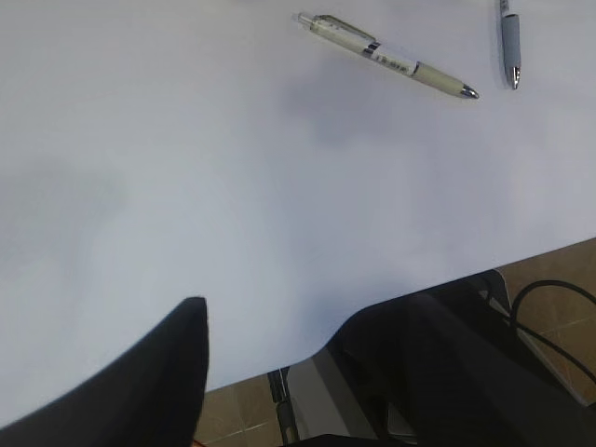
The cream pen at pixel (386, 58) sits 0.34 m from the camera.
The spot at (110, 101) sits 0.32 m from the camera.
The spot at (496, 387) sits 0.08 m from the camera.
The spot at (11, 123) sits 0.32 m from the camera.
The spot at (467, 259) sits 0.36 m from the camera.
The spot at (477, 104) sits 0.36 m from the camera.
